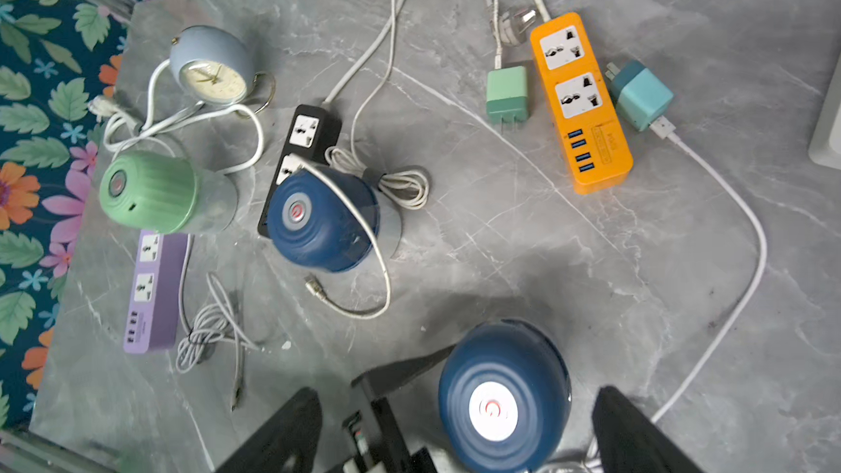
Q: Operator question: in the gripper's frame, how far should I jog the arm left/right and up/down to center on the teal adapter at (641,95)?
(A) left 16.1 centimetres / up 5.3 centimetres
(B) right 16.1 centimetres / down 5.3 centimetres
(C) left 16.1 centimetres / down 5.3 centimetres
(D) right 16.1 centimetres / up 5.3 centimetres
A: (D)
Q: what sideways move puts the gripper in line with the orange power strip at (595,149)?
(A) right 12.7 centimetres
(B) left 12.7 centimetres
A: (A)
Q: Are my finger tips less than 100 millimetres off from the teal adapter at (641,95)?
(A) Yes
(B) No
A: (B)
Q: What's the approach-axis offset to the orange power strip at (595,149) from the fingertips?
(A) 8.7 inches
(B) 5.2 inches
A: (A)
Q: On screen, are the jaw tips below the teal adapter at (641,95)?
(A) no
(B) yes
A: (B)
